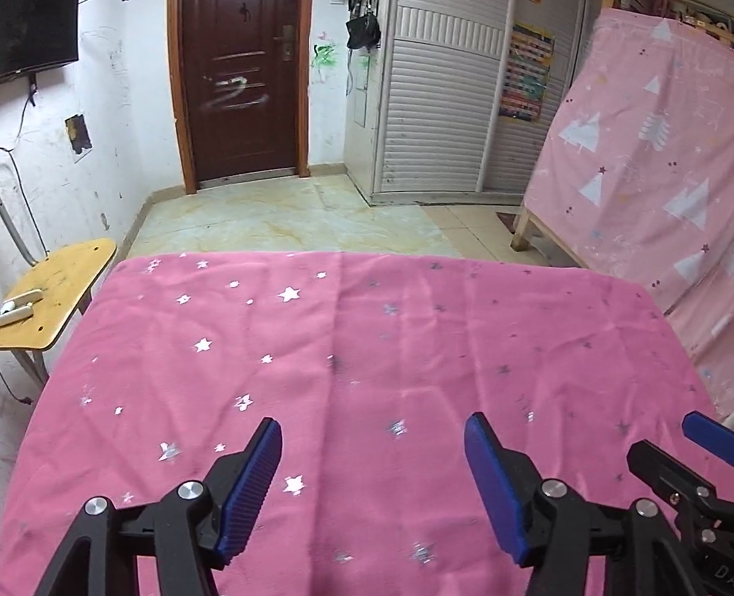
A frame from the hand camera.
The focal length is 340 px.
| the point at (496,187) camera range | 2.2 metres |
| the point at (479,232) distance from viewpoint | 1.9 metres |
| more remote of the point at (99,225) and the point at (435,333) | The point at (99,225) |
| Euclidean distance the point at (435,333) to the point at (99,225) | 1.8 metres |
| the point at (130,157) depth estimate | 1.7 metres |
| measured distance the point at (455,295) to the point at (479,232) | 1.8 metres |
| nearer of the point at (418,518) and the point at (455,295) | The point at (418,518) |
